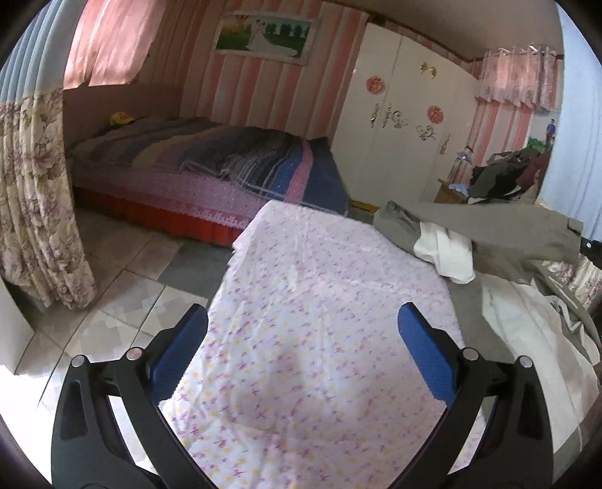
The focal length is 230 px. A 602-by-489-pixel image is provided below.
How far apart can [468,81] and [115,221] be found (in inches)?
149.22

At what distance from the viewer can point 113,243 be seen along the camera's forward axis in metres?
1.10

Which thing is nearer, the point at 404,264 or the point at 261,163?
the point at 404,264

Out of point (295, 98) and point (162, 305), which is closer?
point (162, 305)

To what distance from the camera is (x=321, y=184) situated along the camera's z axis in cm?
122.0

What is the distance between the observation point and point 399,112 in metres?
2.05

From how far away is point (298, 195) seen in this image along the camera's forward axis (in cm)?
115.2

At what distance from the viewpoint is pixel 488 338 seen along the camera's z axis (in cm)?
22.0

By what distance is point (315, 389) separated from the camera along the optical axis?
0.15 meters

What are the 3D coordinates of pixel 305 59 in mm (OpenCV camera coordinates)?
(55, -2267, 2258)

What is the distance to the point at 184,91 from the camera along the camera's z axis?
8.053 ft

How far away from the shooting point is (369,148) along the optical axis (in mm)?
2288

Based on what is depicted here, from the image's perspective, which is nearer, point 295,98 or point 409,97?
point 409,97

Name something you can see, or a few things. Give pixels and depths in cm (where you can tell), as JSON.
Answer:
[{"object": "striped blanket", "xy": [225, 158], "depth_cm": 118.4}, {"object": "floral cloth", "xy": [301, 245], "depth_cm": 31.5}, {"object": "floral curtain", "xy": [34, 187]}, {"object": "large grey jacket", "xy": [489, 225]}, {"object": "white wardrobe", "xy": [395, 112], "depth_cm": 205.8}]

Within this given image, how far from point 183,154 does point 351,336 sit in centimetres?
137.4

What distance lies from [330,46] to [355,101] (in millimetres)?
1016

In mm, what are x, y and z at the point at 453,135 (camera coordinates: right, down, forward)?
(1790, -1237, 2080)

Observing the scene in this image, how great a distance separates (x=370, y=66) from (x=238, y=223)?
211.5cm
